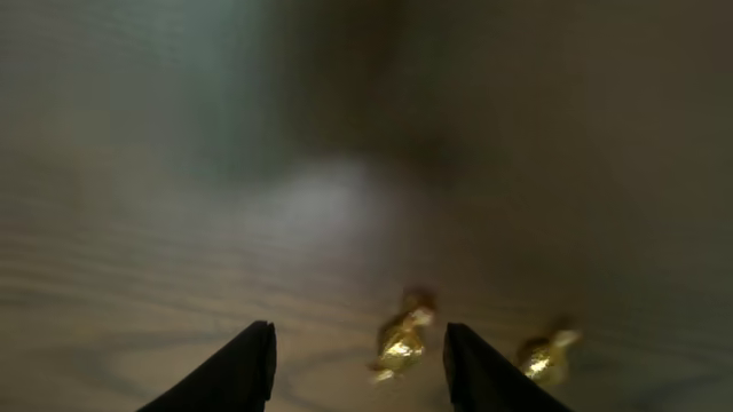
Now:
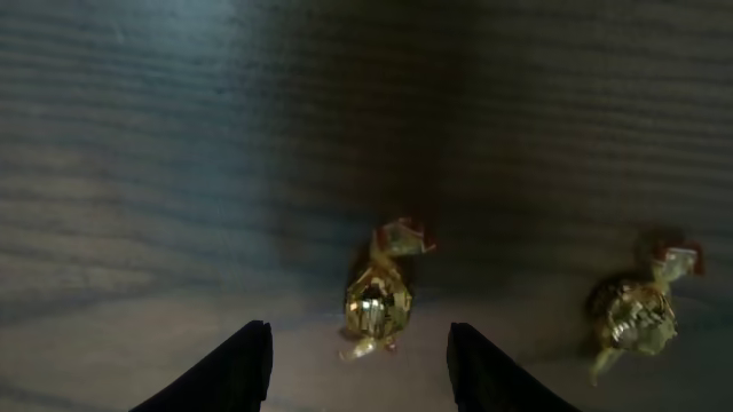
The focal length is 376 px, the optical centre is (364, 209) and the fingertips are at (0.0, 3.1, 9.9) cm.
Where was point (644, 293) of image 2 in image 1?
[548, 352]
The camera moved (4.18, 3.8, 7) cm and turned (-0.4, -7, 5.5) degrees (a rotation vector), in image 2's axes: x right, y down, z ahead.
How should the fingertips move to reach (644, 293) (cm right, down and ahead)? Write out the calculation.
Same point in image 1: (548, 352)
Lens distortion: small
With the camera's turn undone = (548, 352) rotated by (0.4, 7, -5.5) degrees = (622, 338)
Disparity in y = 338 - 293 = 45 px
Pixels from centre = 338 - 209 = 129 px
Depth = (focal length * move down - pixels from centre * move ahead) / disparity = (376 * 3.8 - 129 * 7) / 45 = (1428.8 - 903) / 45 = 525.8 / 45 = 11.7 cm
Right of the camera = (x - centre x) * depth / focal length = (644 - 364) * 11.7 / 376 = 8.7 cm
Down from the camera = (y - centre y) * depth / focal length = (293 - 209) * 11.7 / 376 = 2.6 cm
Offset = (right, down, depth) - fingertips = (8.7, 2.6, 11.7) - (0.0, 3.1, 9.9) = (8.7, -0.5, 1.8) cm
Between the fingers? no
